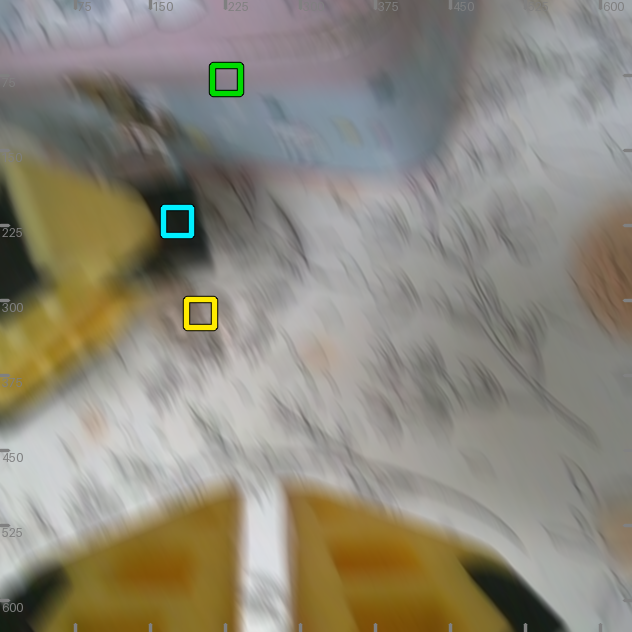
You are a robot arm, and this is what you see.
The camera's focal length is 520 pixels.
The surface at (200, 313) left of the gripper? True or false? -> True
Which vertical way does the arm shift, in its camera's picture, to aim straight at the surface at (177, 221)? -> up
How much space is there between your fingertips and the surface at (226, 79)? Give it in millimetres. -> 97
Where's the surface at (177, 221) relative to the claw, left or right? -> left
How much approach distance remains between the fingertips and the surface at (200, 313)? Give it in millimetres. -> 105
